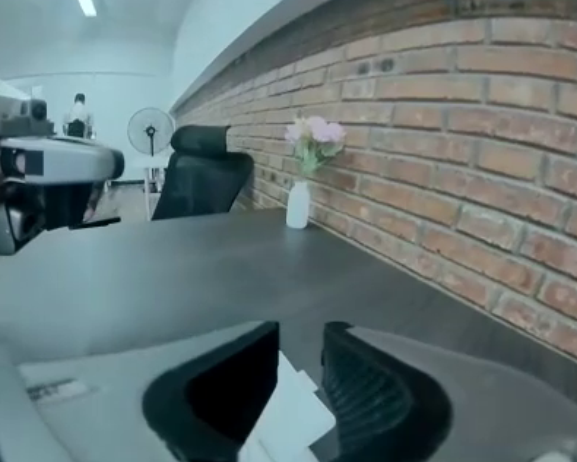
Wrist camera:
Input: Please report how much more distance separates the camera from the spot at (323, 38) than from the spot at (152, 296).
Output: 213 mm.
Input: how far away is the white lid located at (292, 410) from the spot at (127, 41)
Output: 5113 mm.
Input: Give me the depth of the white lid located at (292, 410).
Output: 193 mm.
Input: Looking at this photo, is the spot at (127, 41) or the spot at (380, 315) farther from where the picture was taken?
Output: The spot at (127, 41).
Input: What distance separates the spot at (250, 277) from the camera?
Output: 405 mm.
